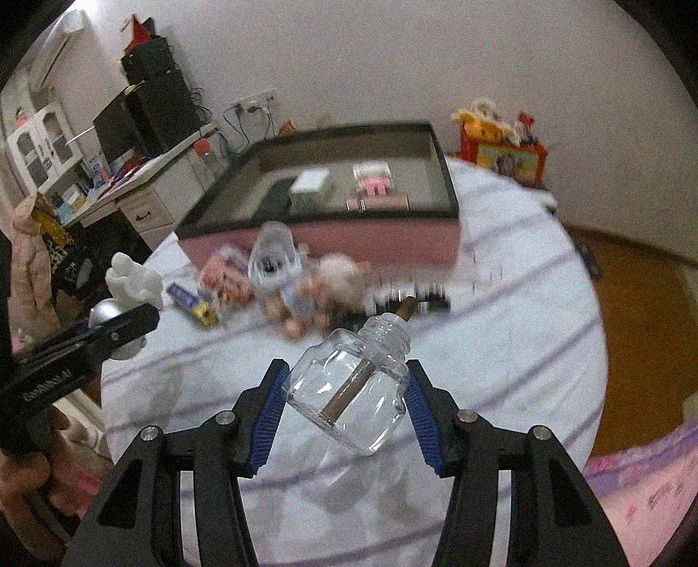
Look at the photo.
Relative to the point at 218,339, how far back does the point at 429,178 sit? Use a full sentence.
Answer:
The difference in camera distance, the point at 429,178 minus the point at 218,339, is 9.0 centimetres.
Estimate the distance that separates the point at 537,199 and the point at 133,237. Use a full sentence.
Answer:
The vector from the point at 537,199 to the point at 133,237 has a length of 226.1 centimetres.
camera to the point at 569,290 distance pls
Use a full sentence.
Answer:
In camera coordinates, the point at 569,290 has a depth of 17.5 centimetres.
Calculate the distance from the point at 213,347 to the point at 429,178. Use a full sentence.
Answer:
The Euclidean distance from the point at 213,347 to the point at 429,178 measures 30.8 centimetres.
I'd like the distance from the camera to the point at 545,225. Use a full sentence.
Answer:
The distance from the camera to the point at 545,225 is 22.4 centimetres.
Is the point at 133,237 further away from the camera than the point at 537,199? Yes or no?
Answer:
Yes.
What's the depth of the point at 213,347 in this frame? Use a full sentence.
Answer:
From the lens, the point at 213,347 is about 21.0 centimetres away.
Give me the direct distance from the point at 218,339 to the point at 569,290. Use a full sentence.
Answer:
The straight-line distance between the point at 218,339 and the point at 569,290 is 31.3 centimetres.
